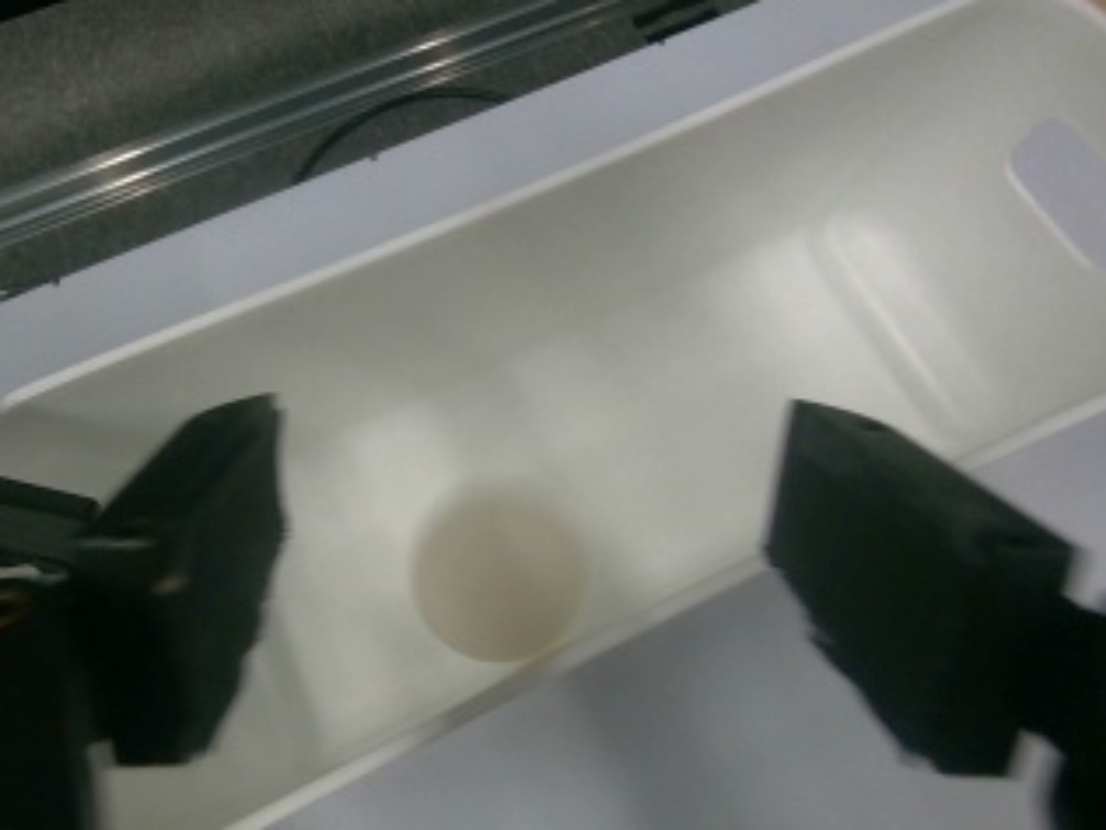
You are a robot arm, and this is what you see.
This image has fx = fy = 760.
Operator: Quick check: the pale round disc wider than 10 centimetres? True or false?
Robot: false
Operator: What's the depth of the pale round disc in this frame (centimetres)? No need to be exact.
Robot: That's 23 centimetres.
